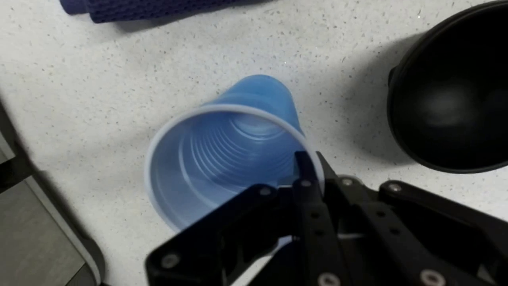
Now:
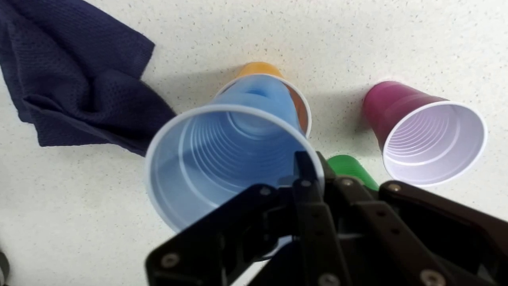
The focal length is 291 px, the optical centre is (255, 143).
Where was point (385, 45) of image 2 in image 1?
out of view
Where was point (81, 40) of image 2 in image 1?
out of view
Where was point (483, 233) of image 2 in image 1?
on the gripper
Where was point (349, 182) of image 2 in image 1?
on the gripper
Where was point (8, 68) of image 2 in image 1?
out of view
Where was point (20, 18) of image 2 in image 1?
out of view
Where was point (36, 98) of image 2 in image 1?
out of view
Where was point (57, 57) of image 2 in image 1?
out of view
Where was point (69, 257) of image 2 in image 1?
hidden
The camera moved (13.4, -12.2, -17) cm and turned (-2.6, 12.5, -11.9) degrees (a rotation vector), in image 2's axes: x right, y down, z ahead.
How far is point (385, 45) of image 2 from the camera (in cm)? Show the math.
In image 1: out of view, so can't triangulate
Estimated depth ≈ 34.4 cm
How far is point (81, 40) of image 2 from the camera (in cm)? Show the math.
In image 1: out of view, so can't triangulate
Estimated depth ≈ 33.9 cm
